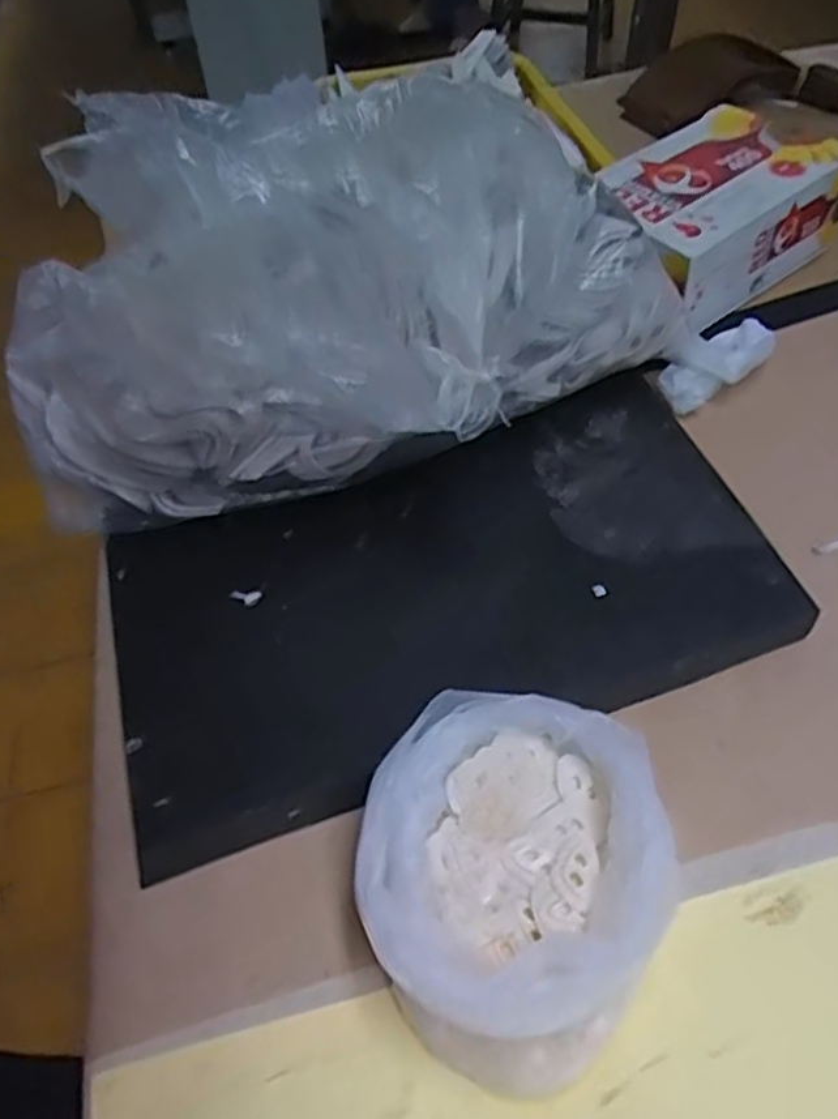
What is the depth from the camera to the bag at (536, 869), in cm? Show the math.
Edge pixels: (515, 695), (515, 1097)
True size across the view ≈ 14.6 cm
Apparent size = 1097 − 695 = 402 px
Focal length ≈ 810 px
Distance = focal length × true size ÷ apparent size = 810 × 14.6 ÷ 402 = 29.4 cm
